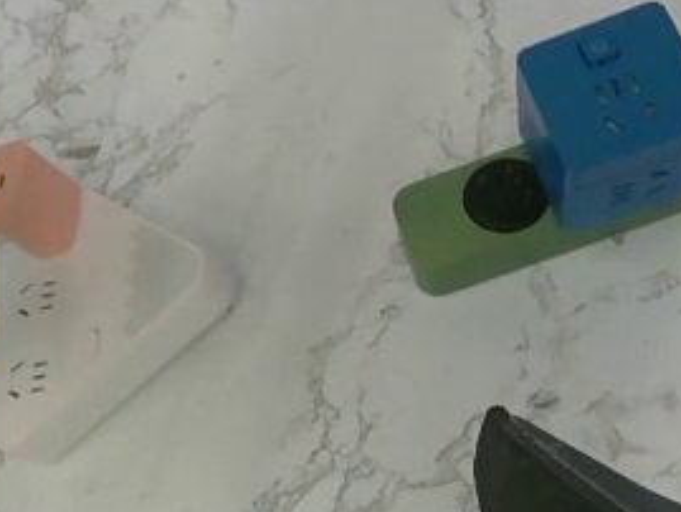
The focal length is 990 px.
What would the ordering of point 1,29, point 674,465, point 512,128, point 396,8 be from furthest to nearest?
point 1,29
point 396,8
point 512,128
point 674,465

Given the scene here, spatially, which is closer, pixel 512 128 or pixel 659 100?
pixel 659 100

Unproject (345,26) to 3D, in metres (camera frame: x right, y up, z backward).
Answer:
(0.001, 0.124, -0.547)

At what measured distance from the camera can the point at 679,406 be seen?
0.428 m

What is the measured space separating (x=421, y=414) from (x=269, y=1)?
257 millimetres

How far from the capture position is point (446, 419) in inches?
17.41

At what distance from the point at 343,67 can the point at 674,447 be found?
0.824ft

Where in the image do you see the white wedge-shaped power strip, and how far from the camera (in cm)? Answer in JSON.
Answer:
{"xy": [97, 328], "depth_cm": 44.6}

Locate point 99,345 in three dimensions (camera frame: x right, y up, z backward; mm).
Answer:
(-110, -41, -442)

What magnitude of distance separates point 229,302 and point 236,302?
2.7 centimetres

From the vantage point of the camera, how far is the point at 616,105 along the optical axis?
0.392 metres

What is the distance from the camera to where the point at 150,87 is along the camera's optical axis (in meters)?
0.554

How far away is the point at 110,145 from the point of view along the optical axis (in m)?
0.542

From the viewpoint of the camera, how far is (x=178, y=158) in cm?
53.0

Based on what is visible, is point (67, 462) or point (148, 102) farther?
point (148, 102)

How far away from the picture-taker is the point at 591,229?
0.444 m

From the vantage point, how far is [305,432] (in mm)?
451

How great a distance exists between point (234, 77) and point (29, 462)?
0.768 feet
